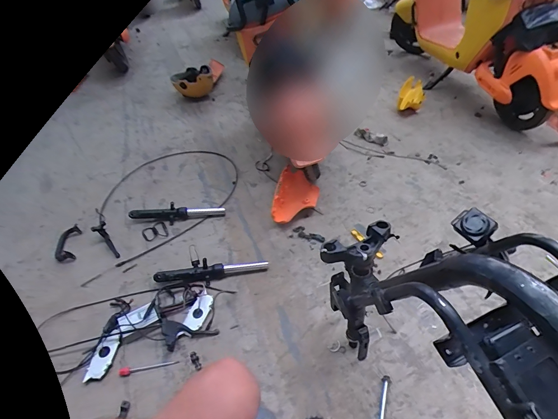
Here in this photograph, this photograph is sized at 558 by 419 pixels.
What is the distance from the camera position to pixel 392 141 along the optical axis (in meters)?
1.607

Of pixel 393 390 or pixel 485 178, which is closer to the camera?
pixel 393 390

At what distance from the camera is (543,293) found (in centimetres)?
35.3

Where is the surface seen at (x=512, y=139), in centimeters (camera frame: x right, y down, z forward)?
(117.0, -35.2, 162.8)

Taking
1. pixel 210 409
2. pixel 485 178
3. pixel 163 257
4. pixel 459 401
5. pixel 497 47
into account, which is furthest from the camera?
pixel 497 47

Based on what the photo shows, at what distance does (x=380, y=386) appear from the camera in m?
0.822

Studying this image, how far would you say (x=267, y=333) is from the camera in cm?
92.2

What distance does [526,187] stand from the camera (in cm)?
135.8

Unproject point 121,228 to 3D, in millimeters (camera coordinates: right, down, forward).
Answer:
(-626, 74, 1286)

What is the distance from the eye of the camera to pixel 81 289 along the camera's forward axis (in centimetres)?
107.1

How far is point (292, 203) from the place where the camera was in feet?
4.253

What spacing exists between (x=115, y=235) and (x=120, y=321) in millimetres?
423

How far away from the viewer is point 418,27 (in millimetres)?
2199

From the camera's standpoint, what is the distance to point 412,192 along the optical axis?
135.8cm

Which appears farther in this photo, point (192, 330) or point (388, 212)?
point (388, 212)

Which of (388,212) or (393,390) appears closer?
(393,390)

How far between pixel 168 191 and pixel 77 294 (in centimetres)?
53.3

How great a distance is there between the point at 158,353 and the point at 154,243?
0.419 metres

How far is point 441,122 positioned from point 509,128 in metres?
0.342

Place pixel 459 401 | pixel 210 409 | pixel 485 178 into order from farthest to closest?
pixel 485 178
pixel 459 401
pixel 210 409

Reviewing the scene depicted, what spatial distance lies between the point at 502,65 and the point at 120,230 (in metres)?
1.892

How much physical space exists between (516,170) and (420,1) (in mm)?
1396

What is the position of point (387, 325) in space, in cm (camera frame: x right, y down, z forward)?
(31.2, 33.4, 93.8)
